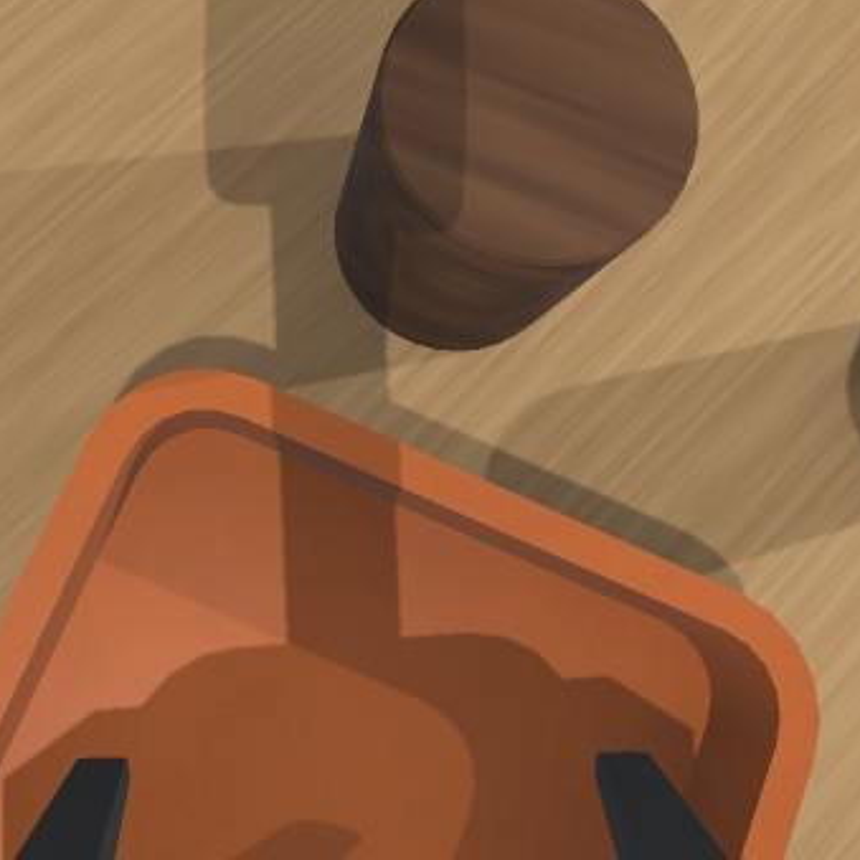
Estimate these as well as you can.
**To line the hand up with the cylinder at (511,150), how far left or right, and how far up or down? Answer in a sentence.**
Shift it 2 cm to the right and 8 cm up.

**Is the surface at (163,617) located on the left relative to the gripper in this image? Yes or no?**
yes

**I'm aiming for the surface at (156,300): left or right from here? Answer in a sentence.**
For the surface at (156,300), it's left.

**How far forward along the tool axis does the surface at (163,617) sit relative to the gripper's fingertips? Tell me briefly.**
Approximately 2 cm.

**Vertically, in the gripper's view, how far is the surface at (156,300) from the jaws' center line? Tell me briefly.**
A correction of 5 cm up.

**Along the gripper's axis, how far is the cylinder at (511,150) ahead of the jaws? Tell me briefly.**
2 cm from the fingertips.

